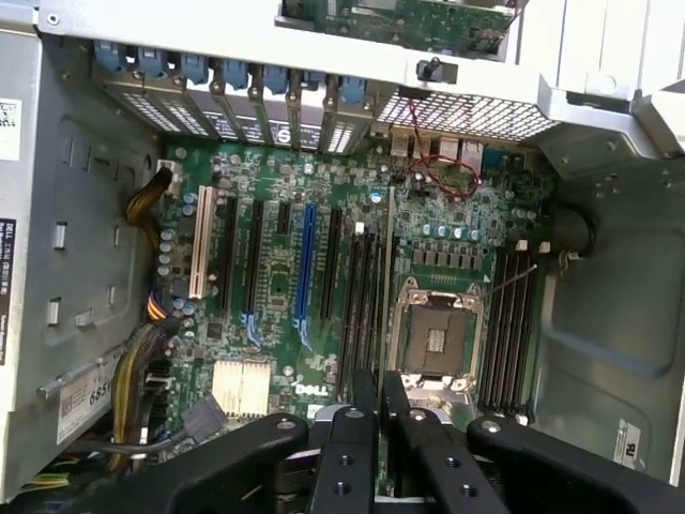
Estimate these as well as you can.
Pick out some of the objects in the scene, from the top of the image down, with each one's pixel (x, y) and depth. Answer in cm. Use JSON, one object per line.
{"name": "green circuit board", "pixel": [436, 26], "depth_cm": 30.6}
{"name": "red wire", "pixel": [425, 160], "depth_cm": 33.6}
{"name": "black memory slot", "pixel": [336, 215], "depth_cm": 34.2}
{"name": "black memory slot", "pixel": [284, 215], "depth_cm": 33.6}
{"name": "green circuit board", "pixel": [373, 232], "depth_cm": 34.6}
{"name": "black memory slot", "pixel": [254, 253], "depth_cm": 33.7}
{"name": "black memory slot", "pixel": [227, 262], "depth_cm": 33.3}
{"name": "blue expansion slot", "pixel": [304, 280], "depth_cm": 33.8}
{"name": "black memory slot", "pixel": [531, 281], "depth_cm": 36.1}
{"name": "black memory slot", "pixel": [510, 304], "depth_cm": 36.2}
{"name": "black memory slot", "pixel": [360, 320], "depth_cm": 34.8}
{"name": "black memory slot", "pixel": [344, 351], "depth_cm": 34.7}
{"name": "black memory slot", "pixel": [488, 369], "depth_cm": 36.2}
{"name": "black cable connector", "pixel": [206, 418], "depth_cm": 33.5}

